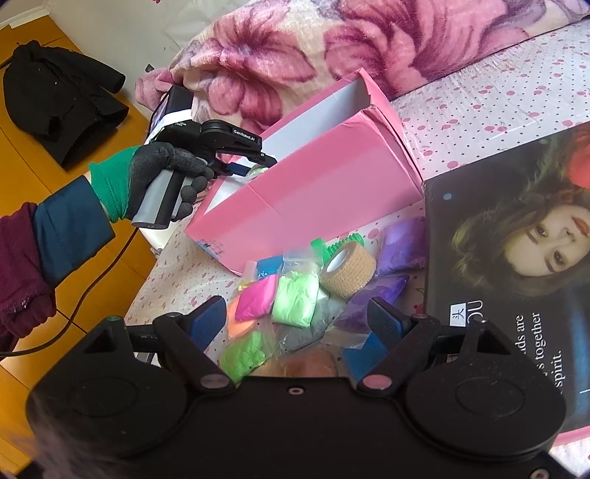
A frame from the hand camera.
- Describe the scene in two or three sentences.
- A gloved hand holds a gripper device over an open box on a bed with a patterned sheet. Small colourful packets and a roll of tape lie beside the box, and a dark panel with a woman's face on it is to the right. A floral blanket is behind, and a dark garment lies on an orange-yellow surface at the left.
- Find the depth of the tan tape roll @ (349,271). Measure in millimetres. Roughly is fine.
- Estimated at 209 millimetres.
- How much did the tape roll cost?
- Can't tell from the photo.
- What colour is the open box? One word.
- Pink
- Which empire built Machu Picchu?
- The Inca Empire
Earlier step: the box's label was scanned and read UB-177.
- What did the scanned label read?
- UB-177
